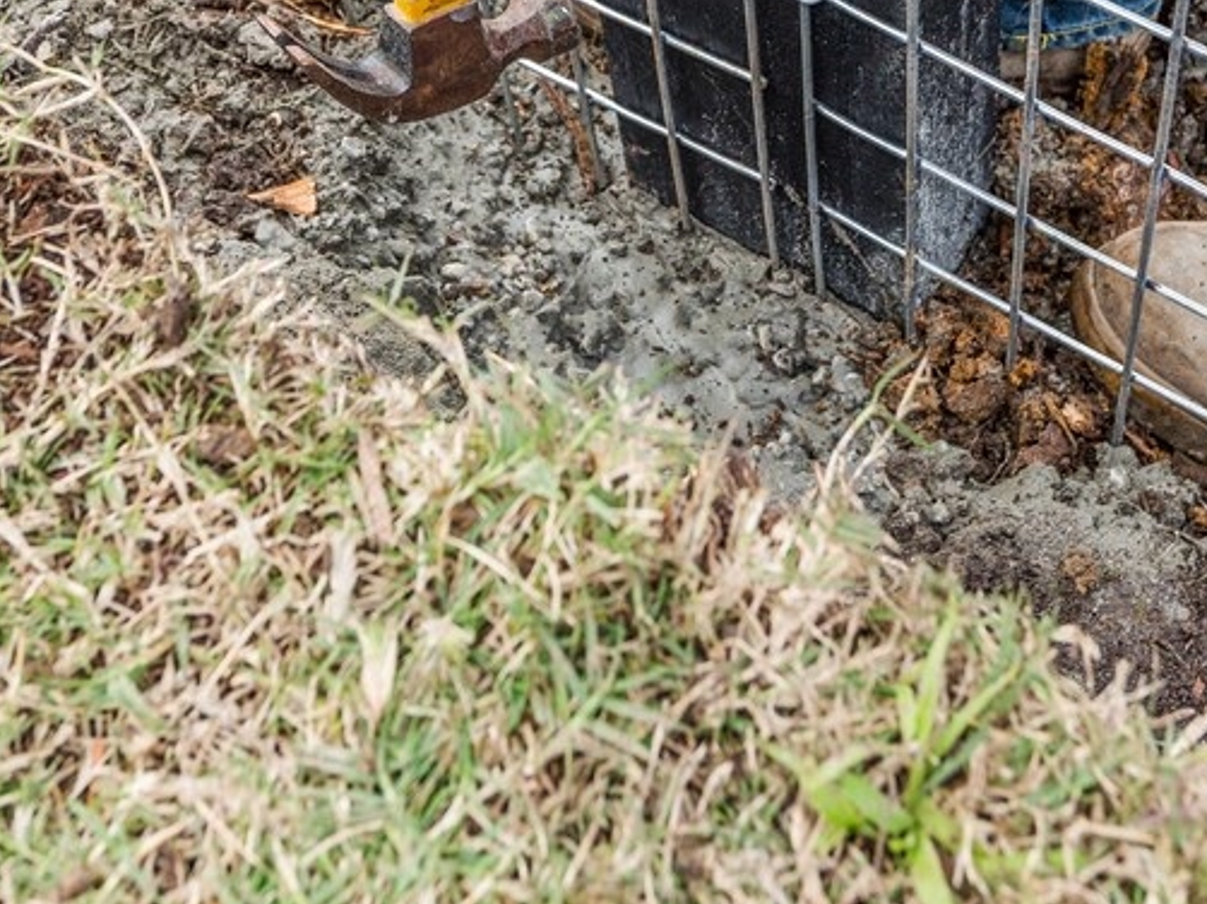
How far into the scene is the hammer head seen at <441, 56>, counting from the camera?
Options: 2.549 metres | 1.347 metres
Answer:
1.347 metres
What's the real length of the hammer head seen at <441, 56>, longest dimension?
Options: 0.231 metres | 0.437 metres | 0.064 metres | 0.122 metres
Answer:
0.122 metres
